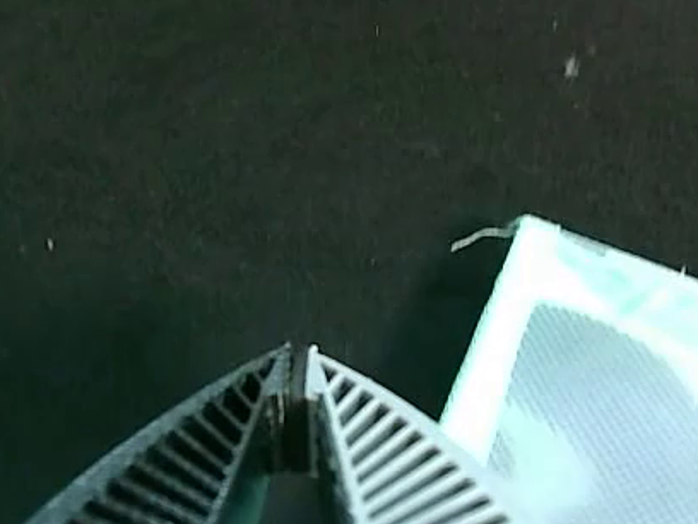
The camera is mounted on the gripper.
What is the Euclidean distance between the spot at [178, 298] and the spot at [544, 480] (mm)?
96 millimeters
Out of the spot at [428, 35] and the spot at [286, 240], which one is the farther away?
The spot at [428, 35]
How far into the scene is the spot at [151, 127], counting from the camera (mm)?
216 millimeters
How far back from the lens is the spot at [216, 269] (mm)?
197 millimeters
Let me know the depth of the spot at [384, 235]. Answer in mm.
206 millimeters
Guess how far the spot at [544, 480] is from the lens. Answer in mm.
176 millimeters
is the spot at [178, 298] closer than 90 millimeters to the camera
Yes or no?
No
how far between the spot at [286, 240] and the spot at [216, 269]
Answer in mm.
20 millimeters
